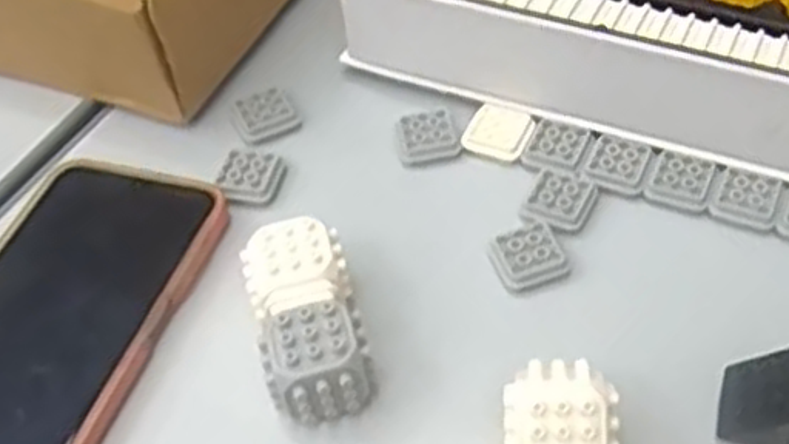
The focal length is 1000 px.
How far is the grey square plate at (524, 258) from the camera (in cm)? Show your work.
Opposite edges: (495, 271), (560, 244)
Real size ≈ 2.9 cm
Size in pixels = √((560 − 495)² + (271 − 244)²) = 70 px
Distance from the camera = focal length × real size ÷ size in pixels = 1000 × 2.9 ÷ 70 = 41.4 cm
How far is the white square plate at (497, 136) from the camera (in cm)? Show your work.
Opposite edges: (468, 122), (528, 142)
Real size ≈ 2.8 cm
Size in pixels = √((528 − 468)² + (142 − 122)²) = 63 px
Distance from the camera = focal length × real size ÷ size in pixels = 1000 × 2.8 ÷ 63 = 44.4 cm
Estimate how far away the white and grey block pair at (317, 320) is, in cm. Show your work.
Opposite edges: (281, 220), (327, 423)
Real size ≈ 7.6 cm
Size in pixels = √((327 − 281)² + (423 − 220)²) = 208 px
Distance from the camera = focal length × real size ÷ size in pixels = 1000 × 7.6 ÷ 208 = 36.5 cm
